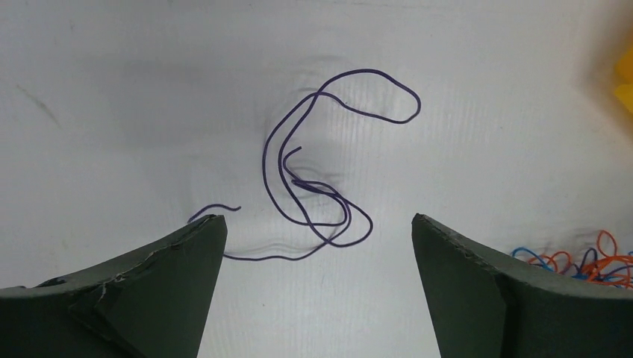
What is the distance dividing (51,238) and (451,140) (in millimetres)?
283

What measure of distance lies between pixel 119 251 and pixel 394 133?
20.7 cm

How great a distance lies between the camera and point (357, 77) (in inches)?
8.22

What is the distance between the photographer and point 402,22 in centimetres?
20.2

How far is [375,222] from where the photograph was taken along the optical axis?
247 mm

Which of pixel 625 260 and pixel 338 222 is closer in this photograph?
pixel 338 222

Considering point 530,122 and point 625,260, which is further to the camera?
point 625,260

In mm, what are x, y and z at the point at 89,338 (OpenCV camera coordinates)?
(-45, 31, 64)

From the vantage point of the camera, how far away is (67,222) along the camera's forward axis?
0.209 meters

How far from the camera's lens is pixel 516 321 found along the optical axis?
0.068 metres

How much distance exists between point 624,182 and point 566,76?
0.123 meters

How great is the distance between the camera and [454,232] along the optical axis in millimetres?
113

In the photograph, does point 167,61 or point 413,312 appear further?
point 413,312

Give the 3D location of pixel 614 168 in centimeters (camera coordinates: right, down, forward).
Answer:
(25.5, -1.4, 26.8)

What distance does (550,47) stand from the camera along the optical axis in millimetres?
223

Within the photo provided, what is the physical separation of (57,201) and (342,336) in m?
0.236

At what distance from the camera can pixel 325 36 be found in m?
0.197

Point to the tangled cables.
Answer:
(585, 262)
